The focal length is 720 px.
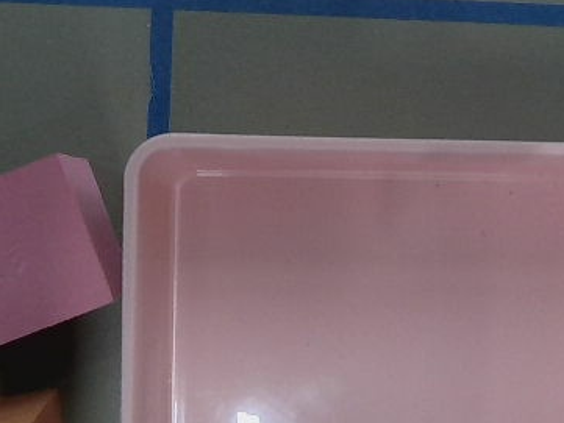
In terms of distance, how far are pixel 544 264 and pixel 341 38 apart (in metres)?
0.142

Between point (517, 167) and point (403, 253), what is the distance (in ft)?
0.206

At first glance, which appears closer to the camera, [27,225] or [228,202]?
[27,225]

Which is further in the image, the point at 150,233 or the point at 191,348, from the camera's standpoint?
the point at 191,348

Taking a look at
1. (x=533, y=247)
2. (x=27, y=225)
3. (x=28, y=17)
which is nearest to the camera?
(x=27, y=225)

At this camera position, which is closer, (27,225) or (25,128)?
(27,225)

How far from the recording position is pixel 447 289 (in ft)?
1.115

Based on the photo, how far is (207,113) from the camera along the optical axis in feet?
1.077

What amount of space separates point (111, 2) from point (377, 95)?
12.8 cm

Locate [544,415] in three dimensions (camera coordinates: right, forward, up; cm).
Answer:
(12.4, 34.7, -9.7)

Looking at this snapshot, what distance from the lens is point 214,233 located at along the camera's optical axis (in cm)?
32.9

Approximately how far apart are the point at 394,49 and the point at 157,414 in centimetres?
19.3

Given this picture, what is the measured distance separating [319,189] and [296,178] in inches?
0.47

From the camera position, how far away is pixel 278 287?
1.092ft

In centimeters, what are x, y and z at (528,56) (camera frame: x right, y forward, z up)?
(11.4, 34.0, 7.2)

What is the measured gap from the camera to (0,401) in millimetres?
316

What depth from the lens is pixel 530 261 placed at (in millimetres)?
343

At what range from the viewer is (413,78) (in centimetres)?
33.6

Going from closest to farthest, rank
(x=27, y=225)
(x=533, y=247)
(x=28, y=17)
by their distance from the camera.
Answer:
(x=27, y=225), (x=28, y=17), (x=533, y=247)

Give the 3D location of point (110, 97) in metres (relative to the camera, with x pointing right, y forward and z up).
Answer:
(-0.078, 0.324, 0.052)

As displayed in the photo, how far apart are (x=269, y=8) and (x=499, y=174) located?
129 millimetres

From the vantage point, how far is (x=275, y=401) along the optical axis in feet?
1.100

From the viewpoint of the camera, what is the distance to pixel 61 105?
0.322 metres
